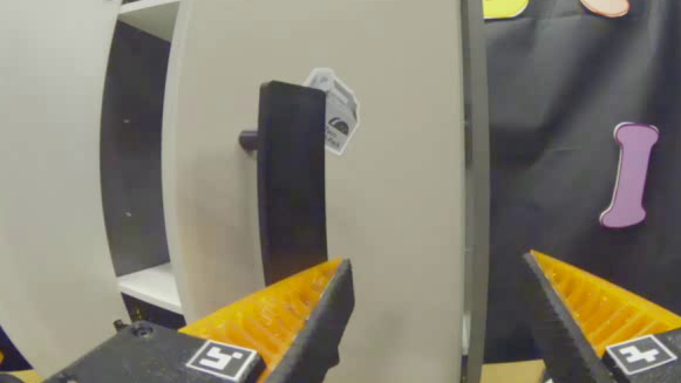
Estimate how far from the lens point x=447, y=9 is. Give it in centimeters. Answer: 28.9
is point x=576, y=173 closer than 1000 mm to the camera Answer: yes
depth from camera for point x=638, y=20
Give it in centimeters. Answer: 61.0
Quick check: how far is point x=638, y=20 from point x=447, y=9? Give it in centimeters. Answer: 75.8
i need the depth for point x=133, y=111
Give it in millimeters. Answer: 521
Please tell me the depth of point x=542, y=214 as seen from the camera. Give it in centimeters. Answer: 76.2
